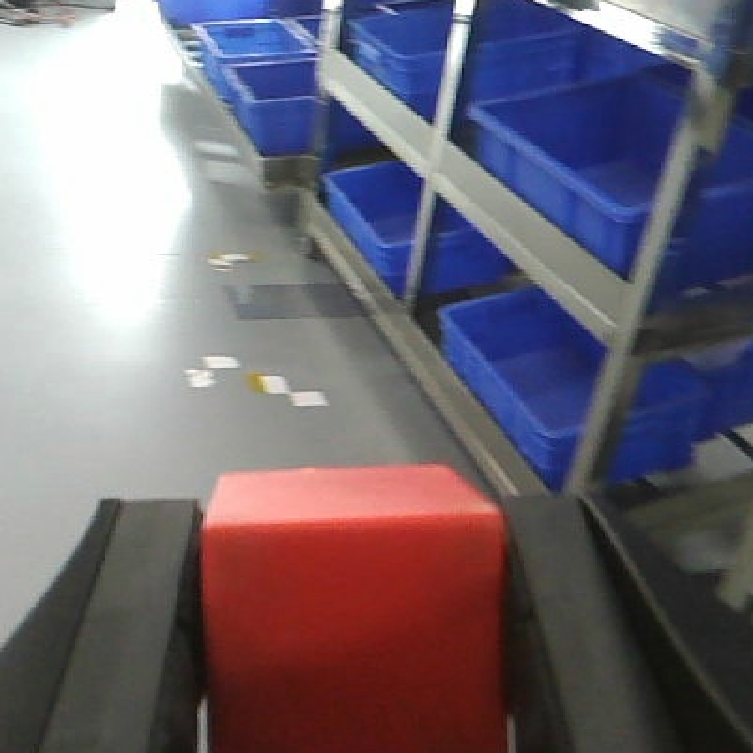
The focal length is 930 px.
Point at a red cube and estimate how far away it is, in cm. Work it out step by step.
Pixel: (355, 581)
Opposite edges: (204, 630), (499, 626)
Span in pixels = sqrt((499 - 204)^2 + (630 - 626)^2) = 295 px
Real span ≈ 3.3 cm
Distance = focal length * real span / span in pixels = 930 * 3.3 / 295 = 10.4 cm
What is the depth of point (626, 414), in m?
1.361
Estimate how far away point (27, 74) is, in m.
3.574
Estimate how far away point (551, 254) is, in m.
1.459
